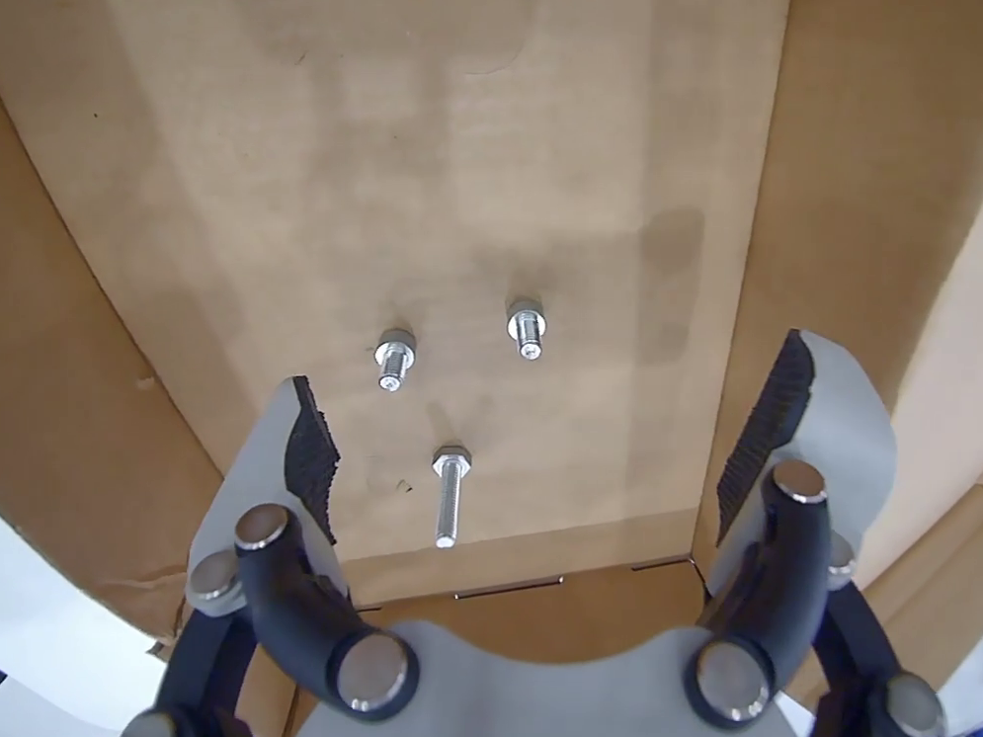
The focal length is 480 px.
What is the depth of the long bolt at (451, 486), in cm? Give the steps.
Actual size ≈ 3.8 cm
Endpoints: (451, 446), (451, 547)
Size in pixels = 547 − 446 = 101 px
Depth = focal length × actual size ÷ size in pixels = 480 × 3.8 ÷ 101 = 18.1 cm
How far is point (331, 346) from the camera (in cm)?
15.6
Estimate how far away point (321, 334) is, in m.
0.153
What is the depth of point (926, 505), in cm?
22.6
